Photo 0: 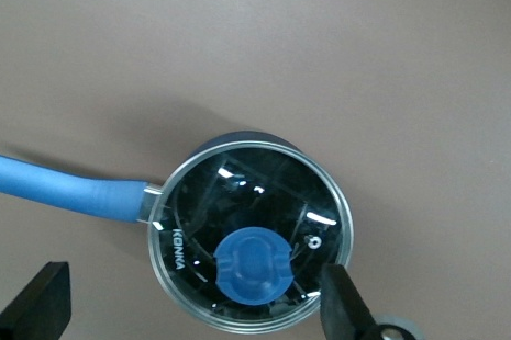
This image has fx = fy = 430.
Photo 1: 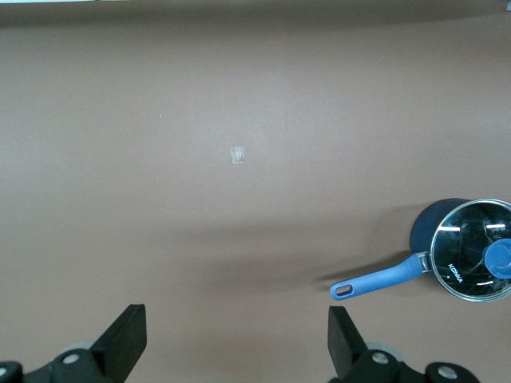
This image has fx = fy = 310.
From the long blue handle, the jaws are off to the left as seen in the photo.
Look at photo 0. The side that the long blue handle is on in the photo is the left.
